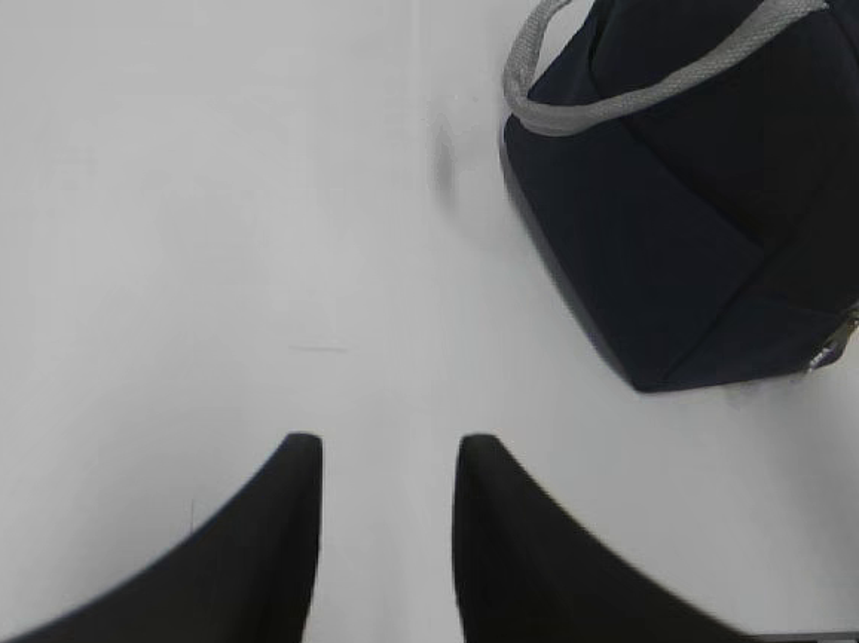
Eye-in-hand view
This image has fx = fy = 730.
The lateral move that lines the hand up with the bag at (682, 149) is 142 mm right.
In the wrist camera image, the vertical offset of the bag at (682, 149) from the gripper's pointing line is 31 mm up.
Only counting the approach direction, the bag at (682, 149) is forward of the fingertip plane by 270 mm.
